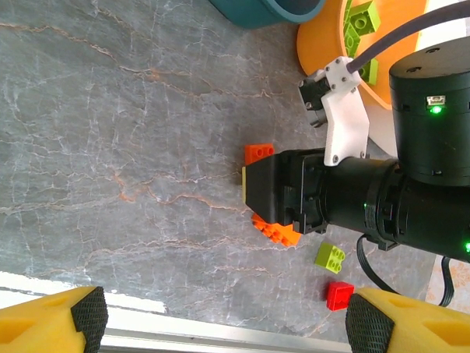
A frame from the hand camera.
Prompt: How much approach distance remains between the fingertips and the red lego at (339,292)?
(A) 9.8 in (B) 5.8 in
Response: (A)

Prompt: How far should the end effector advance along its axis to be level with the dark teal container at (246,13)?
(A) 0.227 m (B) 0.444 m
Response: (A)

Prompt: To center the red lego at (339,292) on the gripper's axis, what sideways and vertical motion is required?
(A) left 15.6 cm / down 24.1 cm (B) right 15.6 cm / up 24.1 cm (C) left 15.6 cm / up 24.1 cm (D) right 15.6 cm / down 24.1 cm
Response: (D)

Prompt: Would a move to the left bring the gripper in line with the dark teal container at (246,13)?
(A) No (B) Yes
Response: (A)

